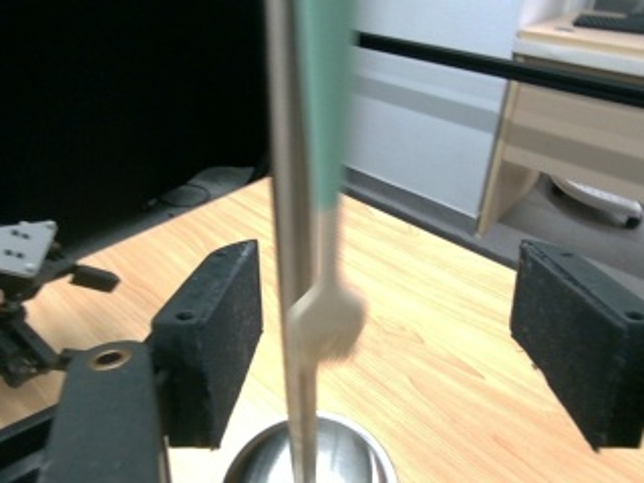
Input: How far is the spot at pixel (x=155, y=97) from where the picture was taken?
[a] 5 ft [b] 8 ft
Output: [a]
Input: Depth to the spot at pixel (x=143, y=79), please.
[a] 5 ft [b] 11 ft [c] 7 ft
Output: [a]
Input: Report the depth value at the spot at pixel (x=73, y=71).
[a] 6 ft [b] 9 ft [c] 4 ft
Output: [c]
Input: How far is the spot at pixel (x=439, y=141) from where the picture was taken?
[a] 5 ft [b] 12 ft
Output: [a]
